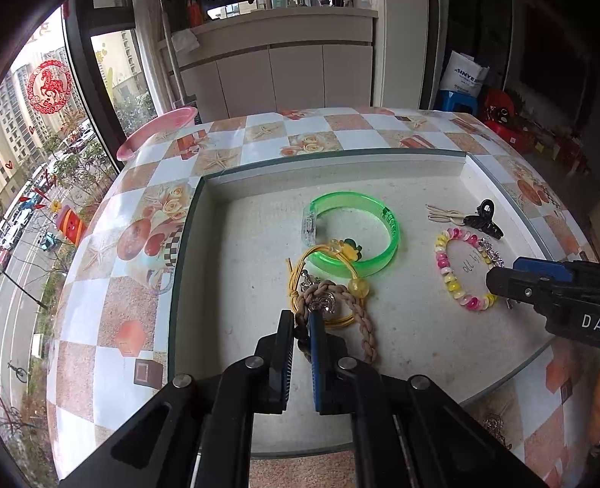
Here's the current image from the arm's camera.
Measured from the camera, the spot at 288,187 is 0.22 m away.
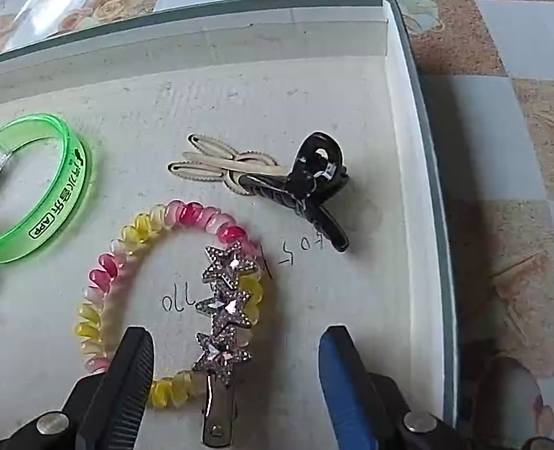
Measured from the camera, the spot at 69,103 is 0.21 m away.
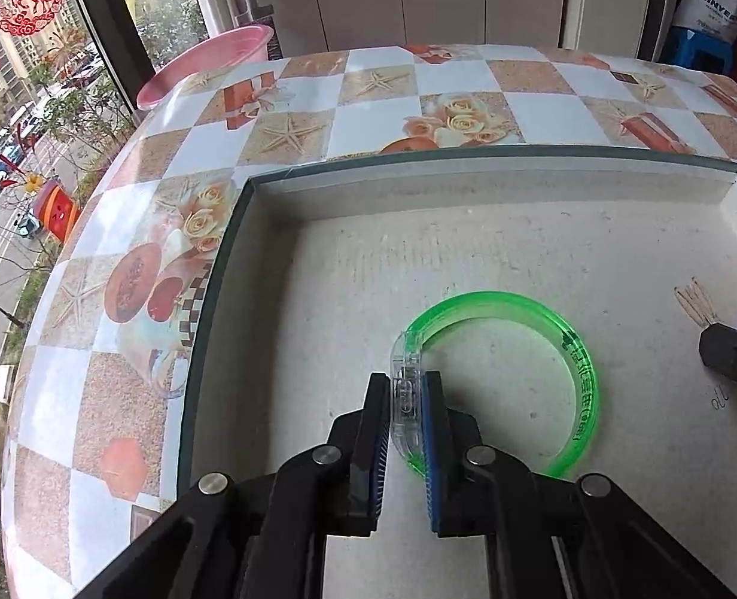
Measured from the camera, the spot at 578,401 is 0.12 m away.
